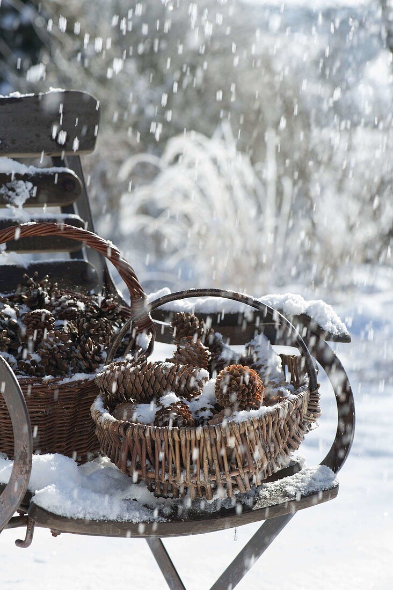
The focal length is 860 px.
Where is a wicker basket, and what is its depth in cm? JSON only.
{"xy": [219, 442], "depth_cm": 101.4}
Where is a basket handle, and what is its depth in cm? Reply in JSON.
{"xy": [234, 297], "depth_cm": 116.7}
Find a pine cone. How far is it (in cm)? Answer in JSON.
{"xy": [148, 381], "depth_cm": 111.6}
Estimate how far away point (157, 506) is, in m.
1.06
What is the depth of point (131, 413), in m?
1.09
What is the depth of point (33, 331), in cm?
119.9
